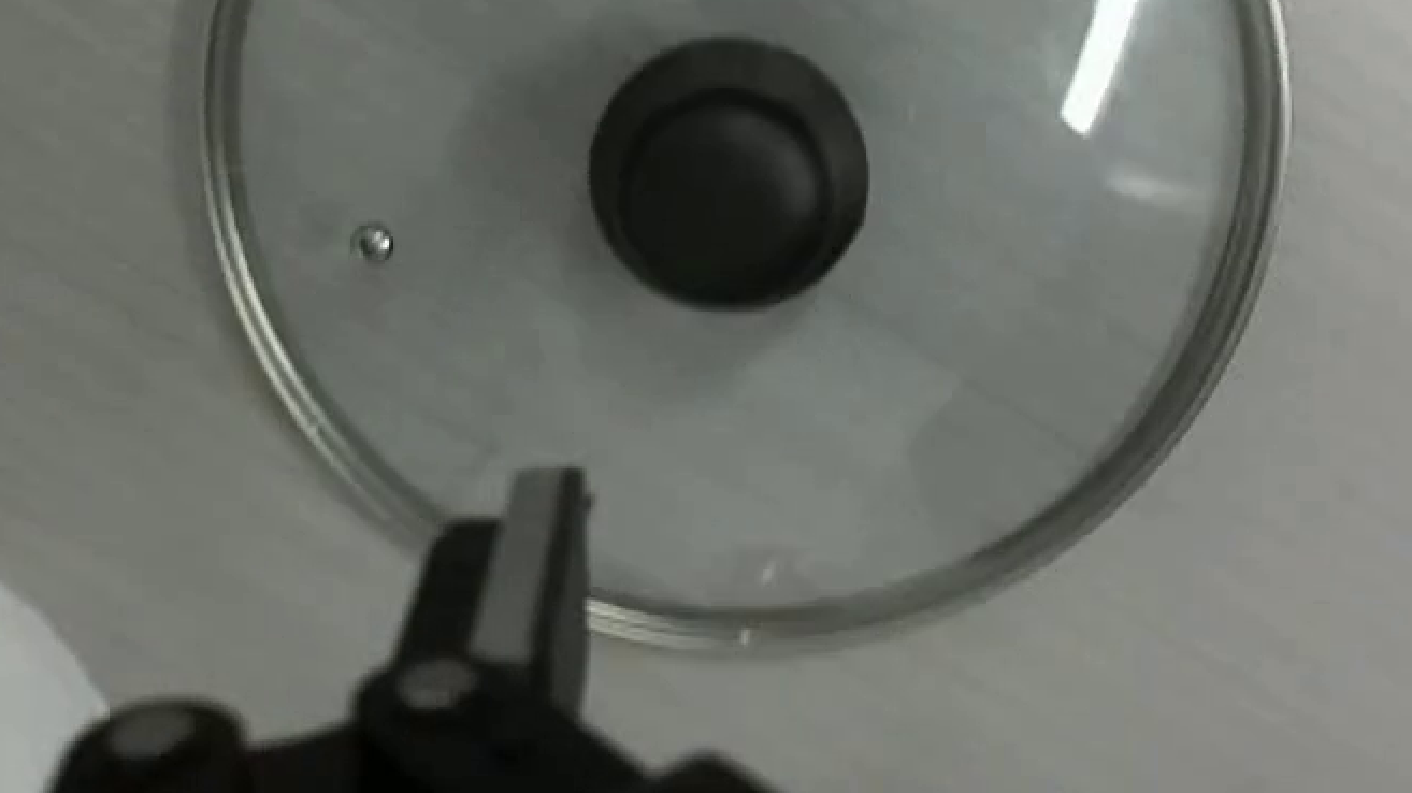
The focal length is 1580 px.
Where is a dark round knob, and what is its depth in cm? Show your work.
Position in the image: (725, 160)
Edges: (592, 175), (867, 175)
Span in the image = 867 − 592 = 275 px
Actual span ≈ 5.9 cm
Distance = focal length × actual span ÷ span in the image = 1580 × 5.9 ÷ 275 = 33.9 cm
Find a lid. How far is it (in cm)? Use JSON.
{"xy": [744, 69], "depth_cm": 32.3}
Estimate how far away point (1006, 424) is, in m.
0.388
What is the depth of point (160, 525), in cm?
41.3
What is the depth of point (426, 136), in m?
0.376
